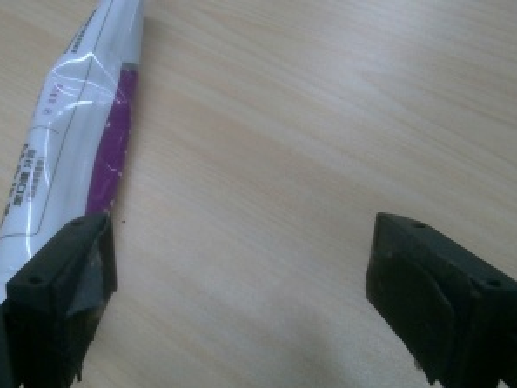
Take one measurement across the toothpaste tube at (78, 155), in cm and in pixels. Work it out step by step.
Real size ≈ 3.5 cm
Endpoints: (28, 141), (120, 168)
Size in pixels = √((120 − 28)² + (168 − 141)²) = 96 px
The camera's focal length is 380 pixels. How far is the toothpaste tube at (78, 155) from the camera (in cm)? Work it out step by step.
Distance from the camera = focal length × real size / size in pixels = 380 × 3.5 / 96 = 13.9 cm
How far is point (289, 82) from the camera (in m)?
0.193
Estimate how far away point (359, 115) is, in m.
0.182
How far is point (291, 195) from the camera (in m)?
0.159
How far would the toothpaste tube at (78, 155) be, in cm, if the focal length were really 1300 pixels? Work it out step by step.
Distance from the camera = focal length × real size / size in pixels = 1300 × 3.5 / 96 = 47.4 cm
